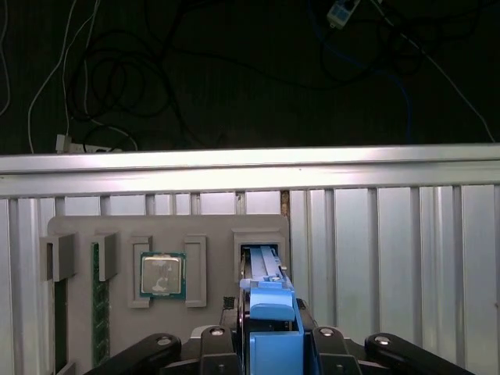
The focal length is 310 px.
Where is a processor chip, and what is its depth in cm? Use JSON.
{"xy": [162, 276], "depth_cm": 25.4}
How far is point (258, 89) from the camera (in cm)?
110.9
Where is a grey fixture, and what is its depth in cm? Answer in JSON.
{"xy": [212, 226], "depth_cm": 26.8}
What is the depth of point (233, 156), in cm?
27.6
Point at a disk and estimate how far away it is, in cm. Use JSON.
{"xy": [269, 301], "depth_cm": 12.7}
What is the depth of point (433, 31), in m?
1.125
